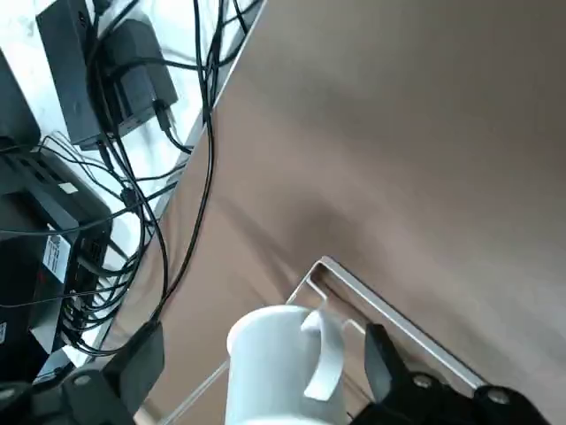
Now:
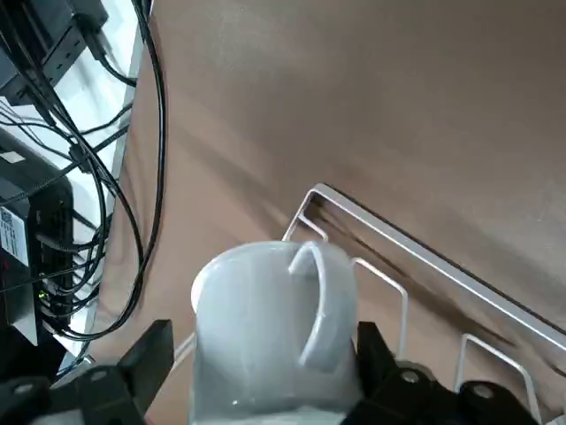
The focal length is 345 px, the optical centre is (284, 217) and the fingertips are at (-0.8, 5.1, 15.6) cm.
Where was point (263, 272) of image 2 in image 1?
[283, 329]
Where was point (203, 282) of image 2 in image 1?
[241, 334]
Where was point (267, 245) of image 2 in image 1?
[286, 309]
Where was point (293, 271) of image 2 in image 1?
[303, 329]
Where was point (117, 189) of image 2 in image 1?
[156, 229]
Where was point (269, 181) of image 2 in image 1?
[287, 246]
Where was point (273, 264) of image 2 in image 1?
[290, 323]
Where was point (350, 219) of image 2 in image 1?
[348, 288]
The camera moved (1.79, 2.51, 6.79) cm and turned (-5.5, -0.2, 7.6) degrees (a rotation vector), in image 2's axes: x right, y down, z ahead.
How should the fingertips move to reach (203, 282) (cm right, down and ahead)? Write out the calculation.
Same point in image 1: (241, 334)
Lens distortion: small
With the camera's turn undone = (241, 334) rotated by (5.5, 0.2, -7.6) degrees = (257, 303)
Parallax in x = 257 - 203 = 54 px
Pixels from centre = 257 - 284 = -27 px
Depth = (focal length * move right - pixels from centre * move ahead) / parallax = (345 * 1.79 - (-27) * 6.79) / 54 = (617.55 - (-183.33)) / 54 = 800.88 / 54 = 14.8 cm
Right of the camera = (x - centre x) * depth / focal length = (203 - 284) * 14.8 / 345 = -3.5 cm
Down from the camera = (y - centre y) * depth / focal length = (282 - 217) * 14.8 / 345 = 2.8 cm
Offset = (right, down, depth) - fingertips = (-3.5, 2.8, 14.8) - (-0.8, 5.1, 15.6) = (-2.7, -2.3, -0.8) cm
Between the fingers? no
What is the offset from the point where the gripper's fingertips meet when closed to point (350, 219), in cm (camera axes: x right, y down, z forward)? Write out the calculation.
Same point in image 1: (348, 288)
Lens distortion: small
With the camera's turn undone = (348, 288) rotated by (5.5, 0.2, -7.6) degrees = (355, 245)
Parallax in y = 245 - 219 = 26 px
Pixels from centre = 245 - 217 = 28 px
Depth = (focal length * move down - pixels from centre * move ahead) / parallax = (345 * 2.51 - 28 * 6.79) / 26 = (865.95 - 190.12) / 26 = 675.83 / 26 = 26.0 cm
Right of the camera = (x - centre x) * depth / focal length = (350 - 284) * 26.0 / 345 = 5.0 cm
Down from the camera = (y - centre y) * depth / focal length = (219 - 217) * 26.0 / 345 = 0.2 cm
Offset = (right, down, depth) - fingertips = (5.0, 0.2, 26.0) - (-0.8, 5.1, 15.6) = (5.8, -4.9, 10.4) cm
Between the fingers? no
